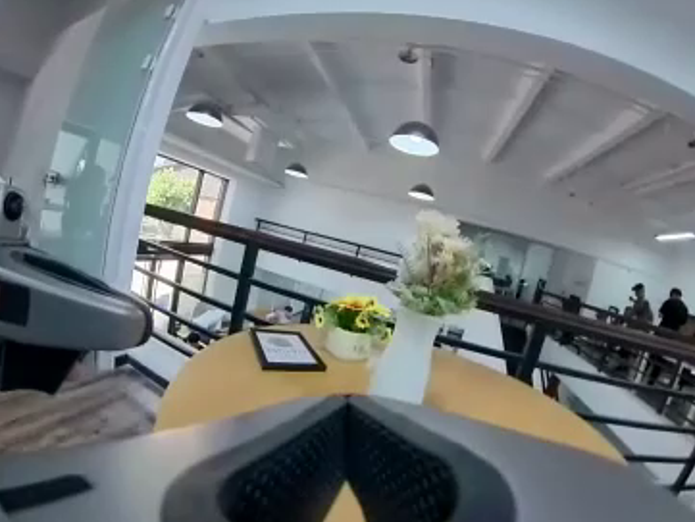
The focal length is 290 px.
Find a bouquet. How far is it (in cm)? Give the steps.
Location: (437, 266)
Endpoints: (424, 313), (458, 228)
Size in the image = sqrt((458 - 424)^2 + (313 - 228)^2) = 92 px
Real size: about 11.6 cm
Distance from the camera = focal length * real size / size in the image = 290 * 11.6 / 92 = 36.6 cm
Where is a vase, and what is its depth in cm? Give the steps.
Location: (399, 376)
Endpoints: (386, 350), (430, 361)
Size in the image = sqrt((430 - 386)^2 + (361 - 350)^2) = 45 px
Real size: about 6.5 cm
Distance from the camera = focal length * real size / size in the image = 290 * 6.5 / 45 = 41.9 cm
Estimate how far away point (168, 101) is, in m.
1.27
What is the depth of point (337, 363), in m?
0.65
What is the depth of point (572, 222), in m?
4.96
